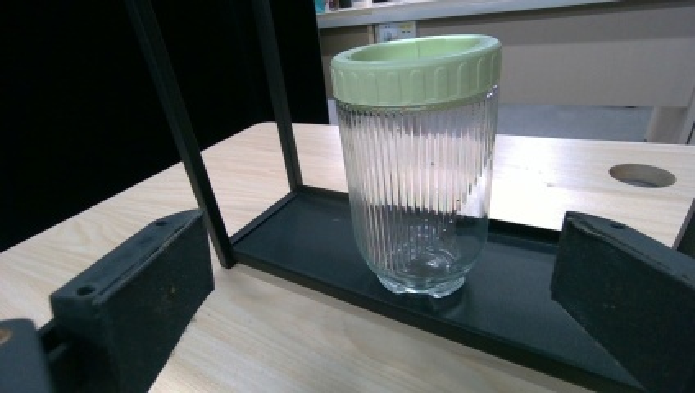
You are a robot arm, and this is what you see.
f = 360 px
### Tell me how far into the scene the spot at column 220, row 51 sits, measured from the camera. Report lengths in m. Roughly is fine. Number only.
1.08

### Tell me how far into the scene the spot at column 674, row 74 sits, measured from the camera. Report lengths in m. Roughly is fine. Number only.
1.20

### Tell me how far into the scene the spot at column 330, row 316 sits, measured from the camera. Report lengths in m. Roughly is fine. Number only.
0.23

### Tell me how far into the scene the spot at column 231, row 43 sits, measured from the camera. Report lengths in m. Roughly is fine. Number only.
1.11

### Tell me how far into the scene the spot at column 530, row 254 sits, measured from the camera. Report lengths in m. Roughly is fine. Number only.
0.24

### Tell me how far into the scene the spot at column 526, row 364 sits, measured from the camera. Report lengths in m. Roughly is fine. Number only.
0.18

